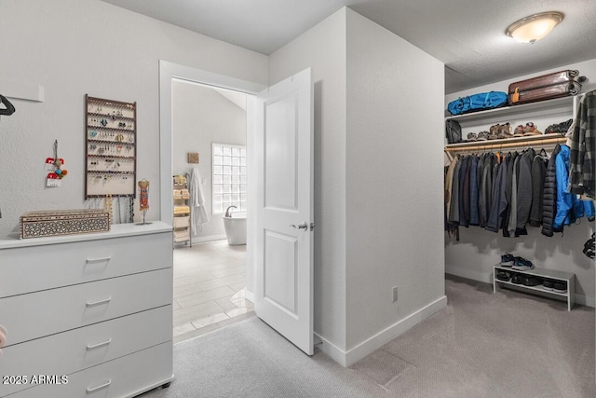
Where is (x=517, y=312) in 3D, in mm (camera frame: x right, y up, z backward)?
(2110, -1093, -2871)

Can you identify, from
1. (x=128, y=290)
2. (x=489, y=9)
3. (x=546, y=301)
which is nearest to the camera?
(x=128, y=290)

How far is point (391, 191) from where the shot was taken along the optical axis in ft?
8.03

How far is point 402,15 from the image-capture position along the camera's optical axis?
2133 mm

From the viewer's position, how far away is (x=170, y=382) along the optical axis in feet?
6.27

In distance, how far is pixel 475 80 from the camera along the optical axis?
352 cm

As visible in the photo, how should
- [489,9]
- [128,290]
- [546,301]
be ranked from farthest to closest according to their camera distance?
[546,301], [489,9], [128,290]

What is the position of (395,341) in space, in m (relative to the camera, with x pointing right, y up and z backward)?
(0.78, -1.15, -2.40)

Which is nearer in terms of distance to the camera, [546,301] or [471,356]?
[471,356]

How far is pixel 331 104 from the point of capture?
7.10ft

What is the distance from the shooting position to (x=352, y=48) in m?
2.08

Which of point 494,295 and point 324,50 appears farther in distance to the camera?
point 494,295

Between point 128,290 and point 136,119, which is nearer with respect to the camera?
point 128,290

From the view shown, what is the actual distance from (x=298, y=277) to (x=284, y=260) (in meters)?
0.21

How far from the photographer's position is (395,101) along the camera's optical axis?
245cm

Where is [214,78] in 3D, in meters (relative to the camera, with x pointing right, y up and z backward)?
(-0.68, 0.99, -2.45)

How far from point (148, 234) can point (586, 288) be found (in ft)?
13.6

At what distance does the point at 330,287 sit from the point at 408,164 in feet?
4.14

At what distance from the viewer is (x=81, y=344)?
1.60 m

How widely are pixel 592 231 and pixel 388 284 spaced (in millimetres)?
2356

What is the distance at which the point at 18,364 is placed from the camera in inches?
56.6

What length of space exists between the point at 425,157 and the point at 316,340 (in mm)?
1883

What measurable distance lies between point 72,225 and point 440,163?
3.03m
